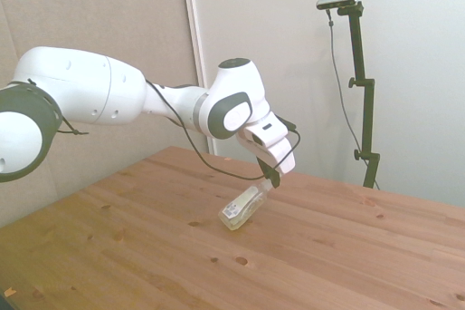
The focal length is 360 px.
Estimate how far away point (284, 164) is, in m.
0.756
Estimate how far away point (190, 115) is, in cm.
72.0
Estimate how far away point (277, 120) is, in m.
0.771
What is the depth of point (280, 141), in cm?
75.3
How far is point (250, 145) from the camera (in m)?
0.861
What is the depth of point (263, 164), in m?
0.868
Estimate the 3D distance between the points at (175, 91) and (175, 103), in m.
0.028
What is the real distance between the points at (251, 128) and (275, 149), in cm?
6.7
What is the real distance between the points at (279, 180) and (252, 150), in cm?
10.6
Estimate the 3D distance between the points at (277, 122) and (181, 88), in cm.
21.9
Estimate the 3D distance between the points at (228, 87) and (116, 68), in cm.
24.2
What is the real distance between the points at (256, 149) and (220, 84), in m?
0.210
